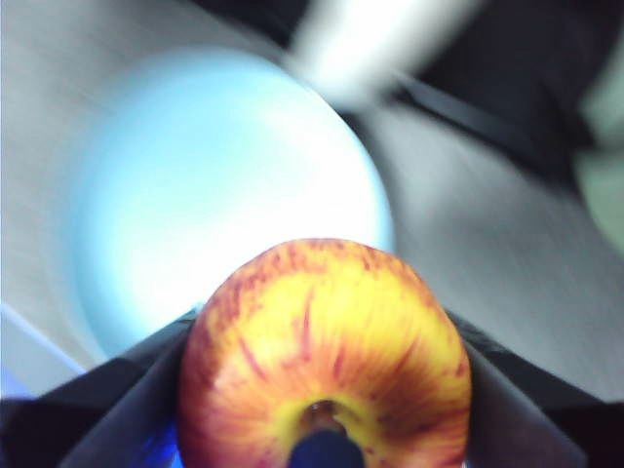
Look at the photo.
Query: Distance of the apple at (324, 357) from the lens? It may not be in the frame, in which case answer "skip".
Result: It's roughly 9 centimeters from the lens.
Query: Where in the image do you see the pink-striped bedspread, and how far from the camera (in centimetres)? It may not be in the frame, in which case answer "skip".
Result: skip
